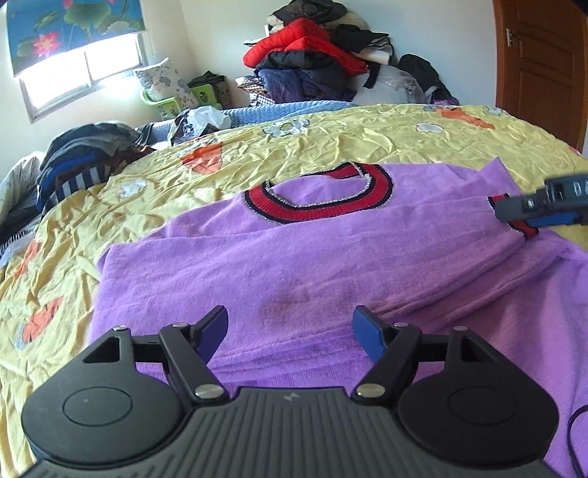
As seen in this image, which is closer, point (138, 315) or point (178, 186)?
point (138, 315)

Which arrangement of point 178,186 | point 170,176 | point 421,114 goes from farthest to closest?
point 421,114, point 170,176, point 178,186

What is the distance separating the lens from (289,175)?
1.185 ft

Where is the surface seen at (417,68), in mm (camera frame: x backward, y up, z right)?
(-1377, 1149, 828)

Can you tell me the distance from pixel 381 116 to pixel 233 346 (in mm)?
538

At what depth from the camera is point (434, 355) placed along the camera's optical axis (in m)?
0.086

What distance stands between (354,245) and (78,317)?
27.5 cm

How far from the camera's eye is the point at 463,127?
1.454ft

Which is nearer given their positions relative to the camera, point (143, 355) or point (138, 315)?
point (143, 355)

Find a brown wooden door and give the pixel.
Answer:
[540, 63]

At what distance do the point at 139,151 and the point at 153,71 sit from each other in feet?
4.857

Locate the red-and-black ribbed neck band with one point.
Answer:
(319,205)

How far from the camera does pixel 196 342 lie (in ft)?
0.337

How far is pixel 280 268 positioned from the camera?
212 mm

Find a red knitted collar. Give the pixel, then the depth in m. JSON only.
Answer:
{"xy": [299, 213], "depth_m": 0.271}

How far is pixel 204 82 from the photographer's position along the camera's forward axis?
2.013m

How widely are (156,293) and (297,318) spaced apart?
0.113 meters

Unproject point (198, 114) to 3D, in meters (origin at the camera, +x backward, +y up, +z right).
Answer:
(-0.669, 0.359, -0.253)

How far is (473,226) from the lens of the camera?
0.212m

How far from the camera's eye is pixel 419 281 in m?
0.179

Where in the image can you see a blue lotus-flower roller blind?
(73, 25)
